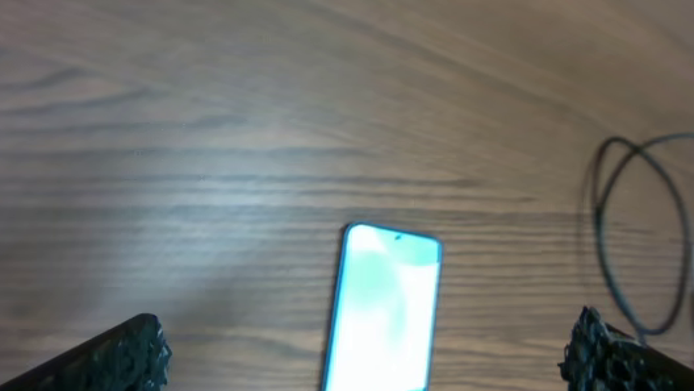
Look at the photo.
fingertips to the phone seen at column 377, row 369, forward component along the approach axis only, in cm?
12.0
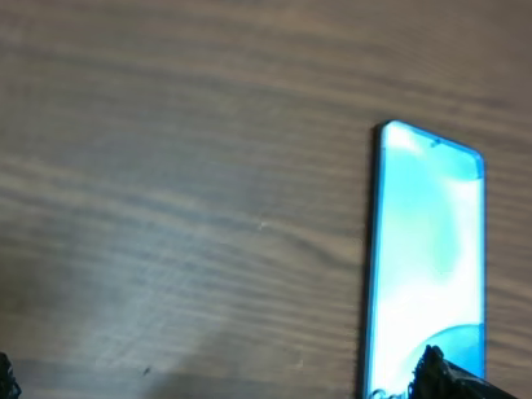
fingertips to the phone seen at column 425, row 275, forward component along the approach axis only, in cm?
11.2
